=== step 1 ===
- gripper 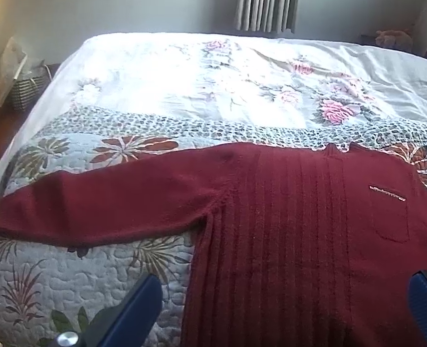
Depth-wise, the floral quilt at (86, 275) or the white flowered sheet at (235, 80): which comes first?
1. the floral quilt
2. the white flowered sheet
1.

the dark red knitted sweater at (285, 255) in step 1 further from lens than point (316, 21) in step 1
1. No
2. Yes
1.

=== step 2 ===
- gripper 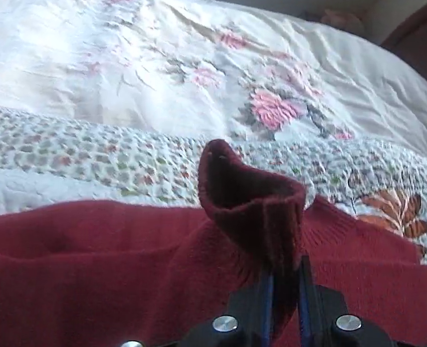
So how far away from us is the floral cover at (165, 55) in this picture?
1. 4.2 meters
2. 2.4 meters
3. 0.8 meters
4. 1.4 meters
3.

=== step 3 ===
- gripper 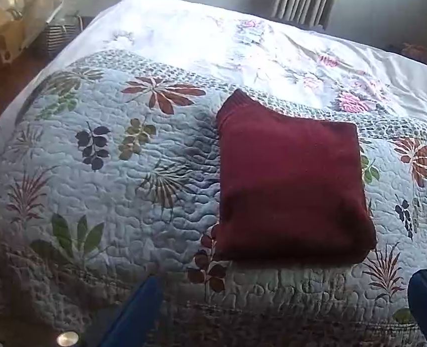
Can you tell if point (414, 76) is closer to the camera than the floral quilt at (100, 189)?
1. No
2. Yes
1.

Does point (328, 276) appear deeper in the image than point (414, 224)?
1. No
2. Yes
1.

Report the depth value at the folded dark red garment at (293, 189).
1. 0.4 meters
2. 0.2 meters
1.

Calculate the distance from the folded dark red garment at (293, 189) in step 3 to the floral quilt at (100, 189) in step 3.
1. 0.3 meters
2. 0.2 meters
1.

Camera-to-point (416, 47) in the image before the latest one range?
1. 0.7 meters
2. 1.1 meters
2.

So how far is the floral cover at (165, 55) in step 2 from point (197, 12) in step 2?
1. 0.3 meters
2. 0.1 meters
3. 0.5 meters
1.

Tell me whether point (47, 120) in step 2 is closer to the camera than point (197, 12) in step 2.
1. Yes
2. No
1.

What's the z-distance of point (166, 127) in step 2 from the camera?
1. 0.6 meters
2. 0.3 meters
1.

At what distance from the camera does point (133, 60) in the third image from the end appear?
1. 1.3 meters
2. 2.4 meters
1.

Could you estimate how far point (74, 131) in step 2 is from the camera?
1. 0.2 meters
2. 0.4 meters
2.

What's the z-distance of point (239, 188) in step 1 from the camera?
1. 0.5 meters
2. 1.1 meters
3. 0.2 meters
1.

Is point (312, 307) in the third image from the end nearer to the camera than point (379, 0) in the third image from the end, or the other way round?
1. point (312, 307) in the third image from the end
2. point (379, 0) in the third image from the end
1.

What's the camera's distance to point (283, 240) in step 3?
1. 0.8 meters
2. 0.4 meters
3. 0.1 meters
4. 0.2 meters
2.

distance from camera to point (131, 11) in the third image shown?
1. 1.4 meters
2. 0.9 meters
1.

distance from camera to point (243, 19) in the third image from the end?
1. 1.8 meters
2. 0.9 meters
1.

